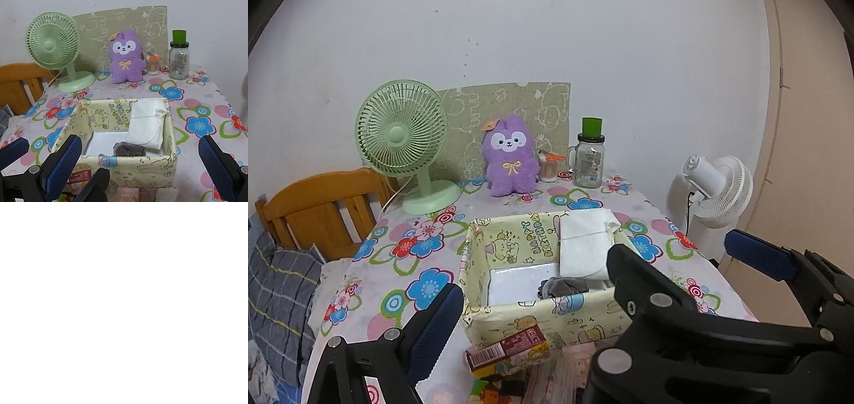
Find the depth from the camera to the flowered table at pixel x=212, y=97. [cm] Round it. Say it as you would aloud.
forty-six centimetres
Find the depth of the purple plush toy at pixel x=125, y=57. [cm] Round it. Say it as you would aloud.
fifty-nine centimetres
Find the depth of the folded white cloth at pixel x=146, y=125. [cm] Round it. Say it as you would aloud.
twenty-eight centimetres
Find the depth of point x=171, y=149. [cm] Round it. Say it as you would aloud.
twenty-one centimetres
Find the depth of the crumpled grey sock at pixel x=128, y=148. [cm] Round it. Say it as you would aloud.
twenty-eight centimetres
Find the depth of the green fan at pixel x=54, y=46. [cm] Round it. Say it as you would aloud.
forty-eight centimetres
